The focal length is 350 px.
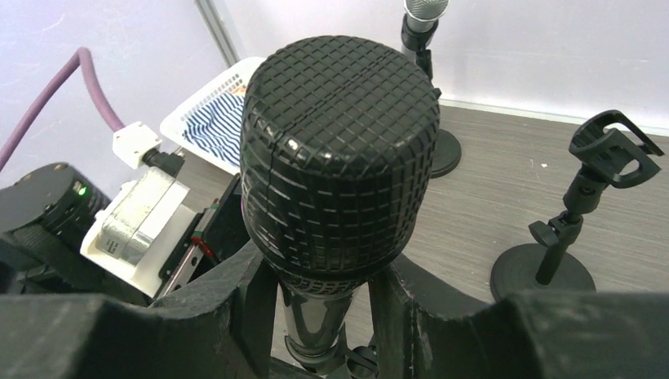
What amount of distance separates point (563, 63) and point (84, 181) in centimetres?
65.4

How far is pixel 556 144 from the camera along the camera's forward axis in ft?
1.802

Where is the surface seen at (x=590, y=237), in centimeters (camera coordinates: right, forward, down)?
(32.7, 44.8, 6.1)

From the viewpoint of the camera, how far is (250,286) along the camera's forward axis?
0.087 metres

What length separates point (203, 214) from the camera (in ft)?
0.754

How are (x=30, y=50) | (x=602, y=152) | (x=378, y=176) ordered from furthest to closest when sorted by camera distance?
(x=30, y=50), (x=602, y=152), (x=378, y=176)

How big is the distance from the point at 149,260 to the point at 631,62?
0.664 meters

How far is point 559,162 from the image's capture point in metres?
0.529

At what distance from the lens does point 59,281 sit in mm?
234

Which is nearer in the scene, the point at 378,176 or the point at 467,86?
the point at 378,176

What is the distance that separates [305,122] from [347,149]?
1.0 centimetres

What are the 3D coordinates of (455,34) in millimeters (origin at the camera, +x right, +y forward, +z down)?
(210, 614, -268)

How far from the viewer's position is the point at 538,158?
54.1 centimetres

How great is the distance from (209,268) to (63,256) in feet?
0.286

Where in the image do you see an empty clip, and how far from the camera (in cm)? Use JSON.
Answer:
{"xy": [613, 152], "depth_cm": 24.3}

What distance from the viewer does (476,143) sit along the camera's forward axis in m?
0.588

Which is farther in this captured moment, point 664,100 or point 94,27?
point 94,27

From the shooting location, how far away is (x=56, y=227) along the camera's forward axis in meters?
0.203
